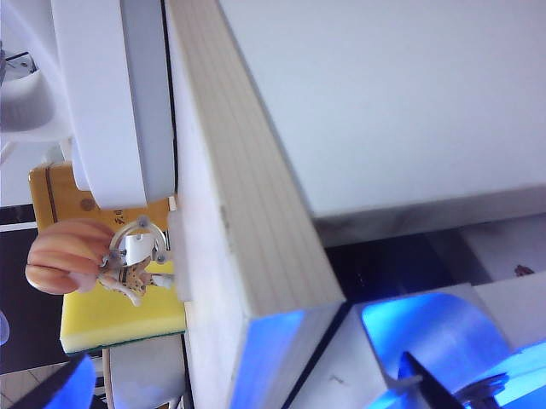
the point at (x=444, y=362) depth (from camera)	99 mm
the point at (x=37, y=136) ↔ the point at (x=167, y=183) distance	176 mm
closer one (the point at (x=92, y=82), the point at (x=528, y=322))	the point at (x=528, y=322)
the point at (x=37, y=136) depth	339 mm
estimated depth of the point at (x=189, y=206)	187 mm
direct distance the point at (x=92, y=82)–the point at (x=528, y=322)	200 mm
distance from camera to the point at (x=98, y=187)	231 mm
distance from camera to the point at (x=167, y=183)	244 mm
